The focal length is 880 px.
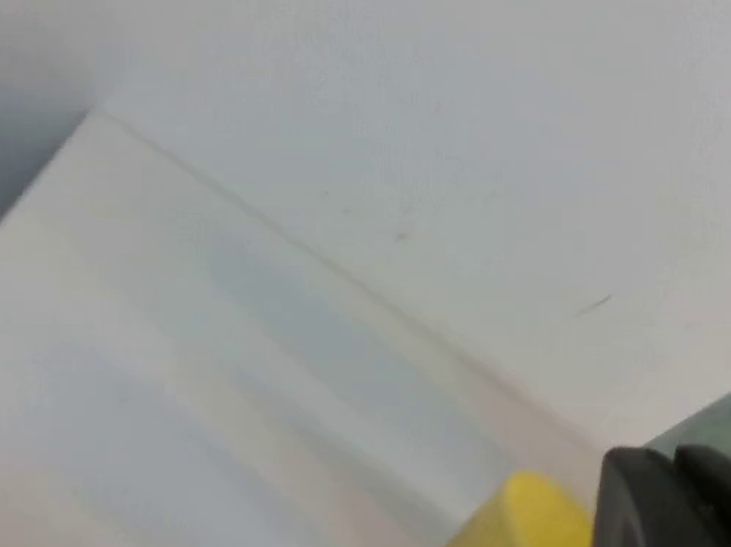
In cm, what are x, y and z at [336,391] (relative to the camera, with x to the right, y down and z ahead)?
(-1.7, 6.9, 51.3)

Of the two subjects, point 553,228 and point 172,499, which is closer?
point 172,499

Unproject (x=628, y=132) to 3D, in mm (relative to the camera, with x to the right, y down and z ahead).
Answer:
(179, -97, 618)

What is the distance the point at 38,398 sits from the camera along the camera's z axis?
35.1cm

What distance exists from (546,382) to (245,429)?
346 millimetres

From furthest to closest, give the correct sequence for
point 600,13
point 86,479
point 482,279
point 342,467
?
point 482,279
point 600,13
point 342,467
point 86,479

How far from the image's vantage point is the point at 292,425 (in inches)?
17.93

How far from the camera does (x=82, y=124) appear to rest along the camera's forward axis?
0.568 m

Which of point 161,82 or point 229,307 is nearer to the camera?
point 229,307

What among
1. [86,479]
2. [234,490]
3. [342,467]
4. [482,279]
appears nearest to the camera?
[86,479]

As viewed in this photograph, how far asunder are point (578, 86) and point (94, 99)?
0.328 meters

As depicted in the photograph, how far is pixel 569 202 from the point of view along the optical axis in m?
0.640

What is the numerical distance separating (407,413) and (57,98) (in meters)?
0.319

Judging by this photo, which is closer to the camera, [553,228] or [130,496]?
[130,496]

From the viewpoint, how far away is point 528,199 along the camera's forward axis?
0.639 meters

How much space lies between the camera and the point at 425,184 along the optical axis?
633mm

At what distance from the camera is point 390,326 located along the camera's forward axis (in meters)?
0.633

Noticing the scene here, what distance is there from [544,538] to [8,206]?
444 mm

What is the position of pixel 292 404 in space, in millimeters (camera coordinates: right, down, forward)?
(-39, 71, 470)

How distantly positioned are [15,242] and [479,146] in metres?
0.327

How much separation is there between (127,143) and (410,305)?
0.790ft

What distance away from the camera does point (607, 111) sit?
61.2cm

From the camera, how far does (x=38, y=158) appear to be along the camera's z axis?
2.027 ft
